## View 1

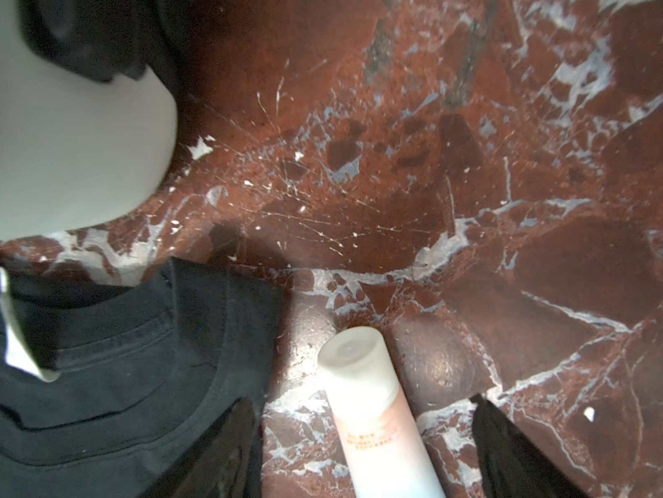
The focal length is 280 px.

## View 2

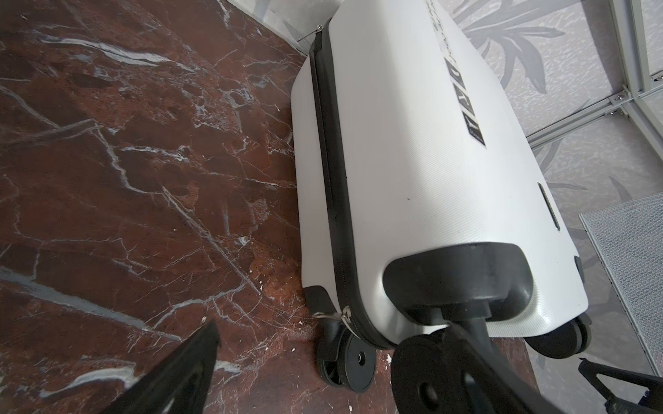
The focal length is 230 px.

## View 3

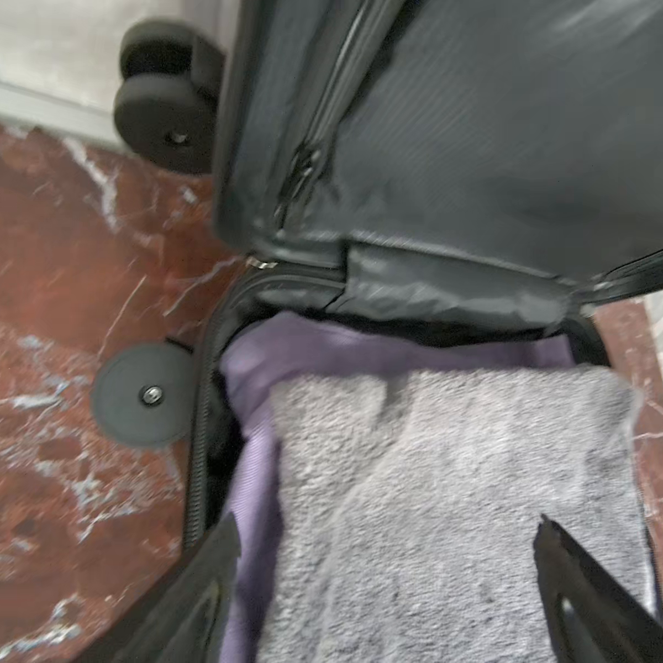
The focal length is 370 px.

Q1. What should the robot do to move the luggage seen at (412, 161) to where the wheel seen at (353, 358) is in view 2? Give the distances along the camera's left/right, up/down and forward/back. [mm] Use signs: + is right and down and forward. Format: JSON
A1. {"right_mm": -33, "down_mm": 175, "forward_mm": 80}

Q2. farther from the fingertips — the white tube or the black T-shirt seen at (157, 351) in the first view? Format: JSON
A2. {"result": "black T-shirt"}

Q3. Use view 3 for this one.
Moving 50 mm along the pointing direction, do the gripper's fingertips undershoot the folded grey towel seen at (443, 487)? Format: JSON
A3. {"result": true}

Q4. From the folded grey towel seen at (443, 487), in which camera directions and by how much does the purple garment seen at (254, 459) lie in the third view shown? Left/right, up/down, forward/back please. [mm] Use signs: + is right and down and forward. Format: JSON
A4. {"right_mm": -99, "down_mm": -33, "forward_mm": -53}

